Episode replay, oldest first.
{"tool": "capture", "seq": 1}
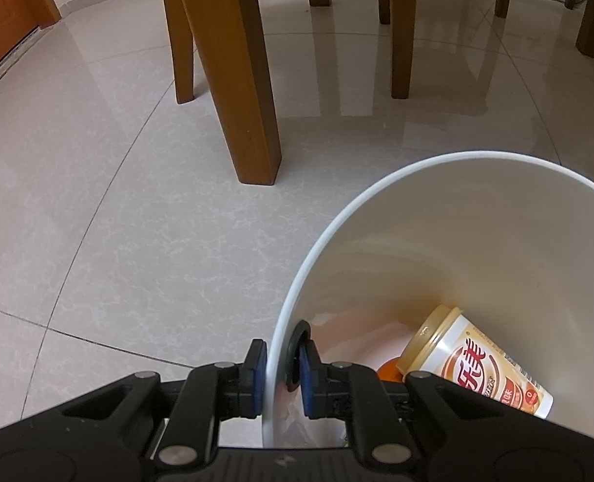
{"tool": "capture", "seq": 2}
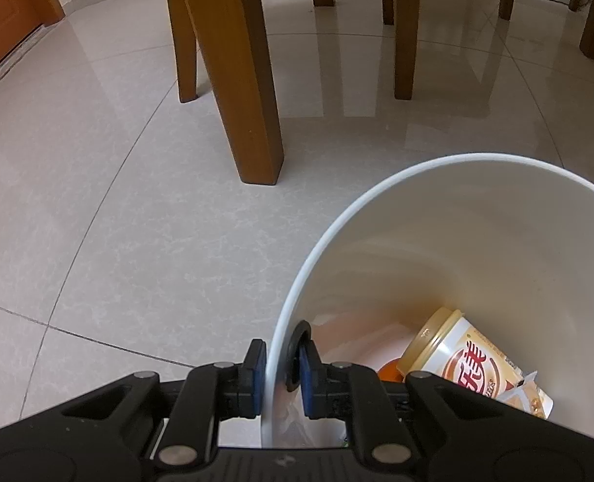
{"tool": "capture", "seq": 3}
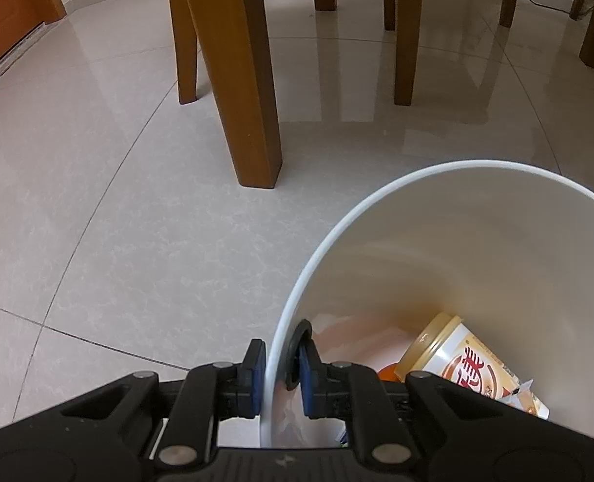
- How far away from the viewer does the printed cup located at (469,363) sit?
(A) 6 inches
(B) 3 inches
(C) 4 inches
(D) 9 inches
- (D)
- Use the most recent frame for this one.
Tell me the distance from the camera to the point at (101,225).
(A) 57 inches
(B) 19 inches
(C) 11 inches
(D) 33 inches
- (B)
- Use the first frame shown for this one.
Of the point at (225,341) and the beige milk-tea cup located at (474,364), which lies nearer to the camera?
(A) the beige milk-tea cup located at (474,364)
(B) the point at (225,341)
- (A)
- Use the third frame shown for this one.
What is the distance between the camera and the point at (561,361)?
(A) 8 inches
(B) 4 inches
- (A)
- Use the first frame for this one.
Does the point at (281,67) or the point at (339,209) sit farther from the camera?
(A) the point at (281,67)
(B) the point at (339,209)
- (A)
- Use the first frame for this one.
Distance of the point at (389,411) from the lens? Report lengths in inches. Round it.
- 3 inches.
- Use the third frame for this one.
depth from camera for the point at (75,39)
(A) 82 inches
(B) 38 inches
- (B)
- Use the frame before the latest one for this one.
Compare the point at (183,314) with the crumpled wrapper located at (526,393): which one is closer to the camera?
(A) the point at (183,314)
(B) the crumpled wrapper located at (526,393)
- (B)
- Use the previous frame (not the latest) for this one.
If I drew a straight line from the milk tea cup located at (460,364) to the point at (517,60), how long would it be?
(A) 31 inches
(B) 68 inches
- (A)
